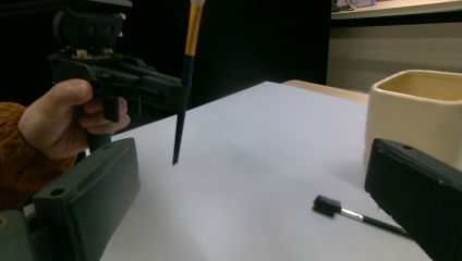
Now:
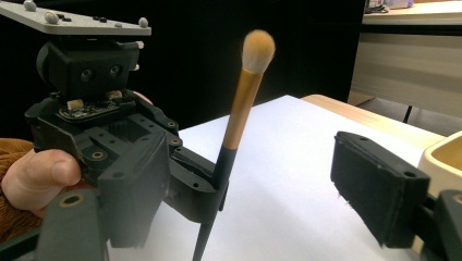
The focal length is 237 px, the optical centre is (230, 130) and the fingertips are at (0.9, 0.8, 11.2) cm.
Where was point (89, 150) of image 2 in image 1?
[100, 72]
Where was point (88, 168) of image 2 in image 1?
[100, 83]
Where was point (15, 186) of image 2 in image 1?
[35, 118]
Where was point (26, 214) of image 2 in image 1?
[37, 153]
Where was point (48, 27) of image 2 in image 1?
out of view
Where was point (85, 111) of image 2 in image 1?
[89, 56]
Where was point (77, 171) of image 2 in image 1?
[91, 89]
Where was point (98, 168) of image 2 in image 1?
[107, 82]
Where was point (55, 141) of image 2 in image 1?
[70, 74]
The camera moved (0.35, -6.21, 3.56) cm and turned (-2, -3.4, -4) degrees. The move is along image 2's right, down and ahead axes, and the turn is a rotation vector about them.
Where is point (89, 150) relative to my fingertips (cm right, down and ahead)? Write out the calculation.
In image 1: (100, 72)
Lens distortion: small
Corrected for the turn = (100, 72) rotated by (2, 3.4, 4) degrees = (121, 57)
Parallax in y = 57 - 150 = -93 px
Pixels from centre = 57 - 130 = -73 px
Depth = (focal length · move down - pixels from centre · move ahead) / parallax = (237 · (-6.21) - (-73) · 3.56) / (-93) = (-1471.77 - (-259.88)) / (-93) = -1211.89 / (-93) = 13.0 cm
Right of the camera = (x - centre x) · depth / focal length = (89 - 230) · 13.0 / 237 = -7.7 cm
Down from the camera = (y - centre y) · depth / focal length = (150 - 130) · 13.0 / 237 = 1.1 cm
From the fingertips = (right, down, depth) - fingertips = (-7.7, 1.1, 13.0) - (0.9, 0.8, 11.2) = (-8.6, 0.3, 1.8) cm
Is that point where the fingertips would close? no
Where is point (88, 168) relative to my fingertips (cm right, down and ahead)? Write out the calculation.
In image 1: (100, 83)
Lens distortion: small
Corrected for the turn = (100, 83) rotated by (2, 3.4, 4) degrees = (121, 68)
Parallax in y = 68 - 168 = -100 px
Pixels from centre = 68 - 130 = -62 px
Depth = (focal length · move down - pixels from centre · move ahead) / parallax = (237 · (-6.21) - (-62) · 3.56) / (-100) = (-1471.77 - (-220.72)) / (-100) = -1251.05 / (-100) = 12.5 cm
Right of the camera = (x - centre x) · depth / focal length = (88 - 230) · 12.5 / 237 = -7.5 cm
Down from the camera = (y - centre y) · depth / focal length = (168 - 130) · 12.5 / 237 = 2.0 cm
From the fingertips = (right, down, depth) - fingertips = (-7.5, 2.0, 12.5) - (0.9, 0.8, 11.2) = (-8.4, 1.2, 1.3) cm
Is that point where the fingertips would close? no
